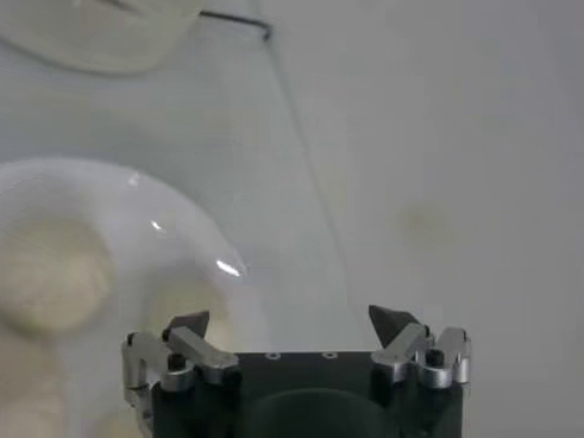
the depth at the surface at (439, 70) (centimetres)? 50.3 centimetres
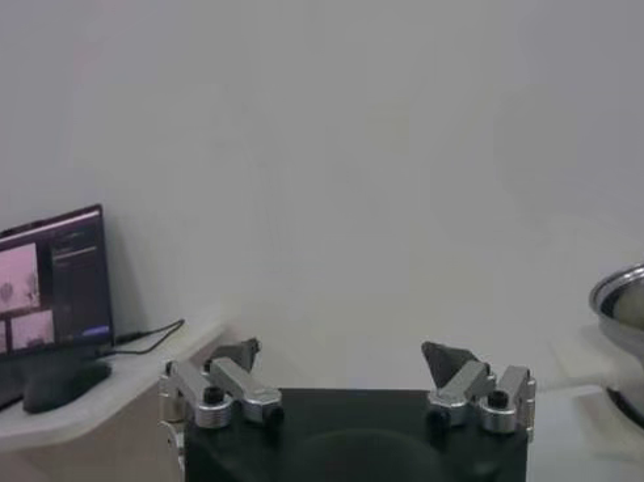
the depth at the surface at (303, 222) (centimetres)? 70.8 centimetres
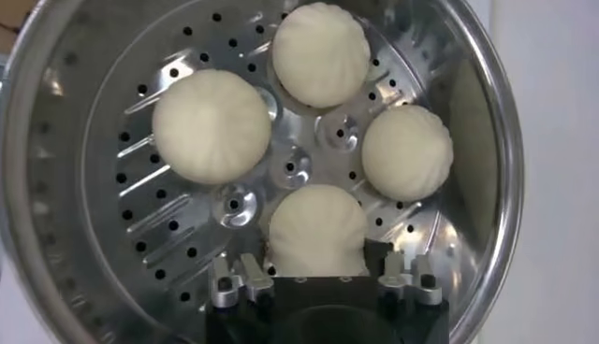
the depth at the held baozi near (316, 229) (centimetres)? 22.8 centimetres
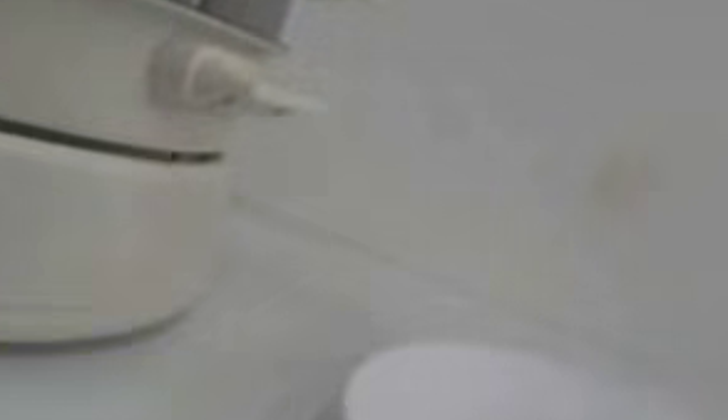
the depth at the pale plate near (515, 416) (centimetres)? 42.8 centimetres
